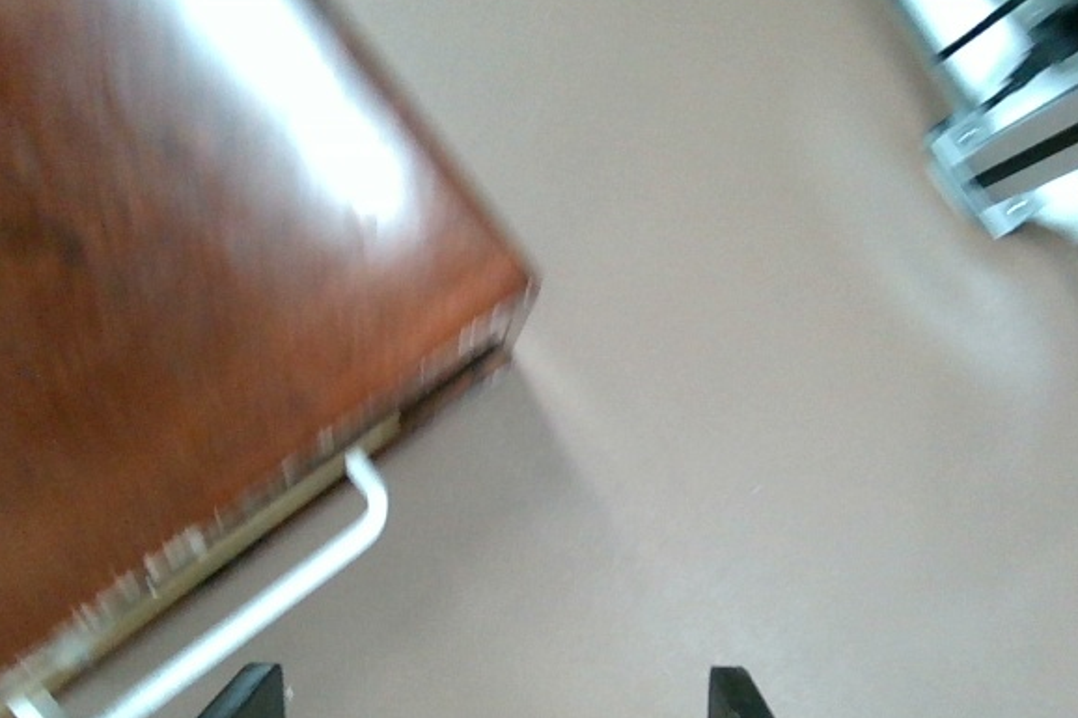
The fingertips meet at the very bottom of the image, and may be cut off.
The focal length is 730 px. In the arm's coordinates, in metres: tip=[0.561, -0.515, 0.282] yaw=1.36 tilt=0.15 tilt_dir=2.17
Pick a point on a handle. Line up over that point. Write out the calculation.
Handle: at (176, 679)
Spot straight below the gripper: (477, 542)
Offset right in the image ≈ -0.122 m
Offset up in the image ≈ -0.031 m
Image right, in the arm's axes = (cos(yaw), sin(yaw)) = (cos(1.36), sin(1.36)) = (0.209, 0.978)
Image up, in the arm's axes = (-sin(yaw), cos(yaw)) = (-0.978, 0.209)
Move = offset right * image right + offset up * image up = -0.122 * (0.209, 0.978) + (-0.031) * (-0.978, 0.209) = (0.005, -0.126) m
New position = tip + move = (0.561, -0.515) + (0.005, -0.126) = (0.566, -0.641) m
Distance to move = sqrt(0.005^2 + (-0.126)^2) = 0.126 m
Lined up already (within 0.02 m)? 0.126 >= 0.02, so no
